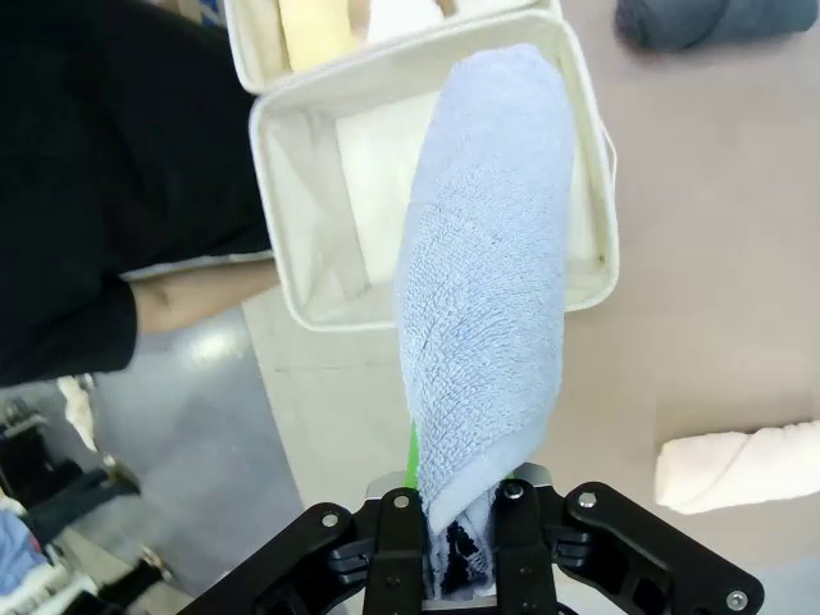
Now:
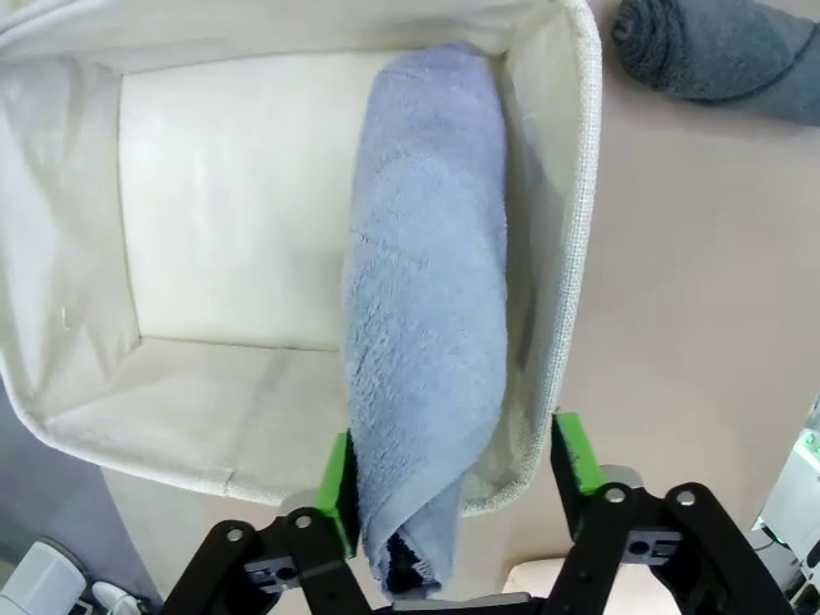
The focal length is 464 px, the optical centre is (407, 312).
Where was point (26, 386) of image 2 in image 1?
[298, 299]
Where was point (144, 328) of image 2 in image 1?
[370, 277]
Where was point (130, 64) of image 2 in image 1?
[339, 111]
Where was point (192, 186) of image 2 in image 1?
[395, 178]
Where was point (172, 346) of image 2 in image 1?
[393, 284]
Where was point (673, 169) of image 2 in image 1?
[694, 100]
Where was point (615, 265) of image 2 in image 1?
[675, 175]
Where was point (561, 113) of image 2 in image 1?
[572, 75]
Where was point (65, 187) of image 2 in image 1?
[315, 184]
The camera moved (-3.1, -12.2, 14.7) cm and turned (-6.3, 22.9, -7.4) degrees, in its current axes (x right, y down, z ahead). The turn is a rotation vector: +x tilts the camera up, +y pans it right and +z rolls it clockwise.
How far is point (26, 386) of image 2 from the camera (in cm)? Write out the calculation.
Match in image 1: (298, 299)
Lens distortion: too large to triangulate
Estimated depth ≈ 19.9 cm
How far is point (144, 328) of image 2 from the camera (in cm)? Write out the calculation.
Match in image 1: (370, 277)
Lens distortion: too large to triangulate
Estimated depth ≈ 31.3 cm
